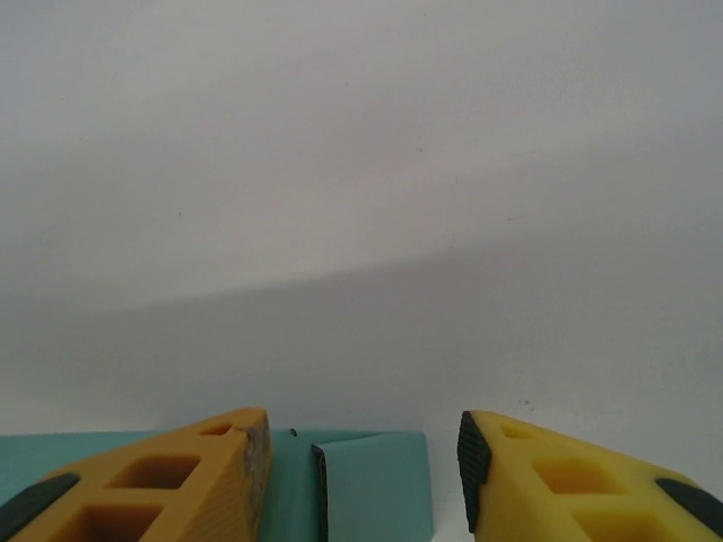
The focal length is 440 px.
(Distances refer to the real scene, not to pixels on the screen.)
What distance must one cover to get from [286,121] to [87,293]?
0.572ft

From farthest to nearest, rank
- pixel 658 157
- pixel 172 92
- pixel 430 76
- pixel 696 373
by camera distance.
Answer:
1. pixel 172 92
2. pixel 430 76
3. pixel 658 157
4. pixel 696 373

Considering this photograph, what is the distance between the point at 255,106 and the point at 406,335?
0.600 ft

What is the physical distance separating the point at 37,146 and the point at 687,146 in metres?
0.45

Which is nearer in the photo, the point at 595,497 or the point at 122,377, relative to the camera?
the point at 595,497

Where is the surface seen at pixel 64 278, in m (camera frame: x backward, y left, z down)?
(-0.304, 0.208, 0.006)

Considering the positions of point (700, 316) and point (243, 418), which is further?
point (700, 316)

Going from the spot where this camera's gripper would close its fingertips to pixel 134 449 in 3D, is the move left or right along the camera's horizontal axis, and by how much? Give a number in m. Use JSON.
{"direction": "left", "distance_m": 0.039}

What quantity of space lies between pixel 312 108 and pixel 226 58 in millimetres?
96

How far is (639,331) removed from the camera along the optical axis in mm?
172

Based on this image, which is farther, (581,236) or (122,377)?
(122,377)

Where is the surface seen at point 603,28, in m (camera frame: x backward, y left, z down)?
(-0.215, -0.118, -0.119)

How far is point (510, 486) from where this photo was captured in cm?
6.4

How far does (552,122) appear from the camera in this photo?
0.21 metres

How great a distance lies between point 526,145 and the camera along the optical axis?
212 millimetres

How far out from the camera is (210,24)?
33.1cm

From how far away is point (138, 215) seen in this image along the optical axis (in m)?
0.30

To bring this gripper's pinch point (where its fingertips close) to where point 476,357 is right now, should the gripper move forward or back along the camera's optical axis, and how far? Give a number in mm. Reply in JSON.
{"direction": "forward", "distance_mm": 98}

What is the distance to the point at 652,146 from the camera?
191 mm

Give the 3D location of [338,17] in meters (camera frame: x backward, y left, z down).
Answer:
(-0.284, 0.017, -0.164)

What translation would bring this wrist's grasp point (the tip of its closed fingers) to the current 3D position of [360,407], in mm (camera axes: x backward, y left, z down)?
(-109, 2, 27)

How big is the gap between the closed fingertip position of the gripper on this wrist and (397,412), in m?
0.11

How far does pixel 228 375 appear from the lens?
0.23 meters

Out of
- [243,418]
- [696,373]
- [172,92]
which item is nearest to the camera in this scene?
[243,418]

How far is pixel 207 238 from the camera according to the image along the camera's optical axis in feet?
0.88

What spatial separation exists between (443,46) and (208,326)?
206mm

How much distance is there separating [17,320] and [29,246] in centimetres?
5.7
